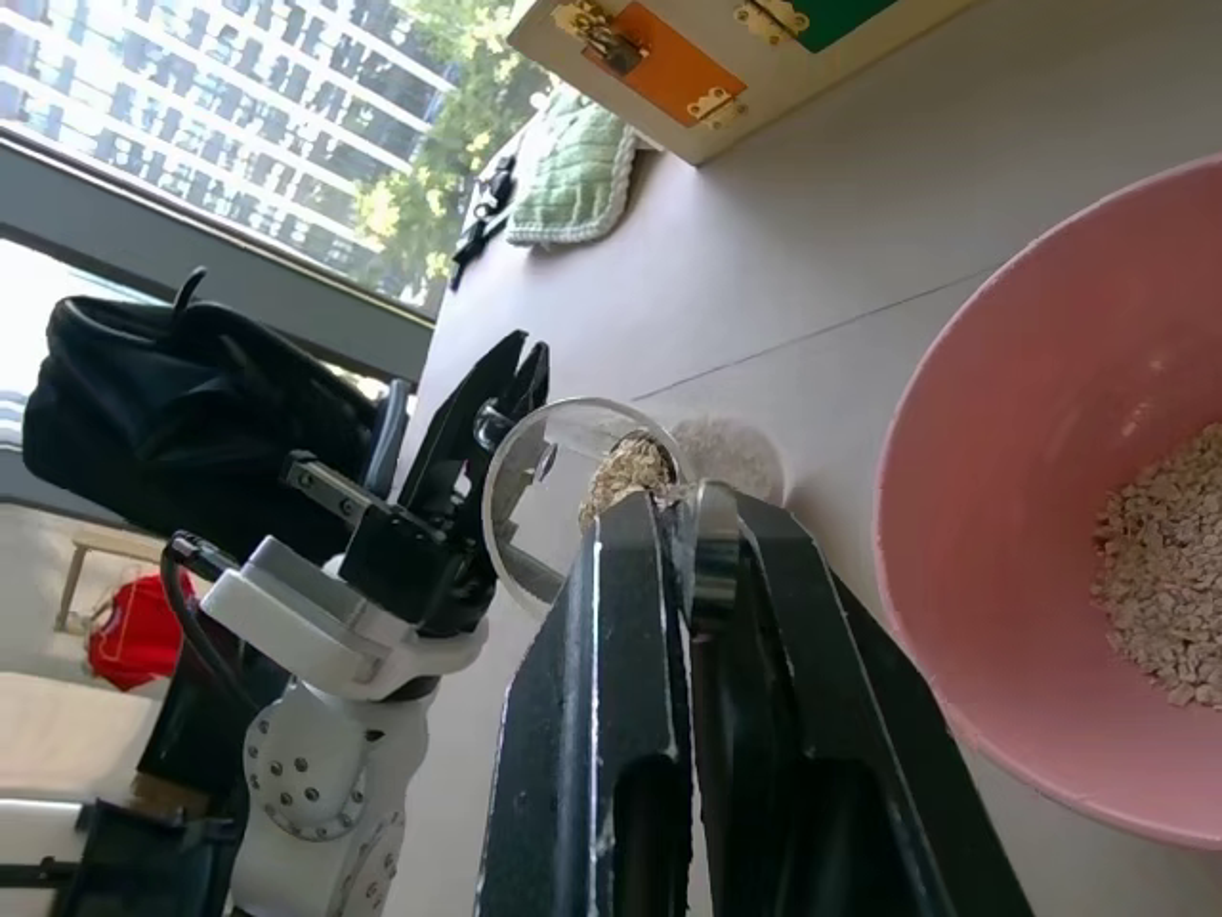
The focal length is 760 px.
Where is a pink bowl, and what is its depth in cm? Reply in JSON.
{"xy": [1079, 363], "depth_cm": 18.0}
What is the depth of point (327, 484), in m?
0.26
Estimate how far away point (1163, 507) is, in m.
0.18
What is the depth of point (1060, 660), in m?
0.17
